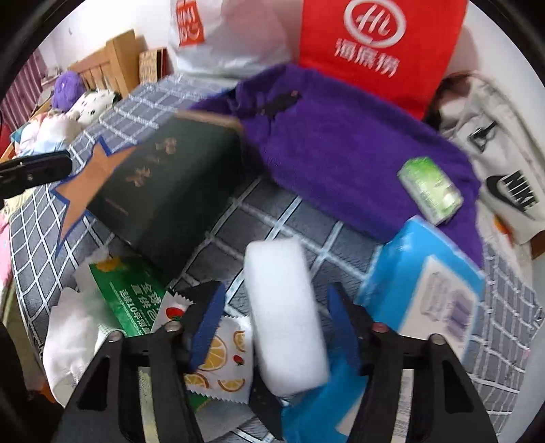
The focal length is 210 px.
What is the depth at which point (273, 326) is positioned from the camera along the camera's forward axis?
92mm

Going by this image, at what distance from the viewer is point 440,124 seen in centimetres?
23.0

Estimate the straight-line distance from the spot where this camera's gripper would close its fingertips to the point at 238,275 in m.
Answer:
0.040

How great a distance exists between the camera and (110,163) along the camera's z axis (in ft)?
0.654

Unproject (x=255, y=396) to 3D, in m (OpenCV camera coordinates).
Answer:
(-0.014, 0.113, 0.112)

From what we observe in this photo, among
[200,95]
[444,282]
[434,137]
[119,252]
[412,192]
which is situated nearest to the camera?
[444,282]

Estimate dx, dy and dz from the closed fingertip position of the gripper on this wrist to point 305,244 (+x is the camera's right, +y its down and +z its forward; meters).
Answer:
(0.022, -0.027, 0.040)

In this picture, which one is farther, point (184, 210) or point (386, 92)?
point (386, 92)

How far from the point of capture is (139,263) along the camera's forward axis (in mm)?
143

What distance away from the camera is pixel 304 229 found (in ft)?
0.572

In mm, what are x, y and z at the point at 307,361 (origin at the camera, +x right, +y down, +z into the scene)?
(14, 60, 84)

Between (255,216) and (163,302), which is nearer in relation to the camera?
(163,302)

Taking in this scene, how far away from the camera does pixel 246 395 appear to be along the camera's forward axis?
9.7cm

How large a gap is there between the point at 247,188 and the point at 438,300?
0.175 m

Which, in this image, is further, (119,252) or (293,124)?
(293,124)

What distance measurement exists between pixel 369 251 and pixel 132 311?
18.5 cm

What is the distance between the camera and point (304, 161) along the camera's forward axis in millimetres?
201

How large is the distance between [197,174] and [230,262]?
0.071m

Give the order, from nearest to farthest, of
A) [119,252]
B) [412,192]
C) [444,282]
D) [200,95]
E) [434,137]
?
[444,282]
[119,252]
[412,192]
[434,137]
[200,95]

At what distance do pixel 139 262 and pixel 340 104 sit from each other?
0.319m

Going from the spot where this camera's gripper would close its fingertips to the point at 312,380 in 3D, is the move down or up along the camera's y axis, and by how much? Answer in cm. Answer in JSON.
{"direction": "down", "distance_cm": 3.4}

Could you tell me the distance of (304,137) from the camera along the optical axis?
0.728ft

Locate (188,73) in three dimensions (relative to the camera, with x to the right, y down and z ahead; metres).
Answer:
(-0.179, -0.321, 0.306)

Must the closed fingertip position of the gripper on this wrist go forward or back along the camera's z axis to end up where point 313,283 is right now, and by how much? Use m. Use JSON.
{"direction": "forward", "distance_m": 0.026}

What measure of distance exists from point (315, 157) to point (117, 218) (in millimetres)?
186

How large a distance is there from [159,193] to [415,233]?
162 mm

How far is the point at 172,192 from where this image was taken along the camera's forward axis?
11.4cm
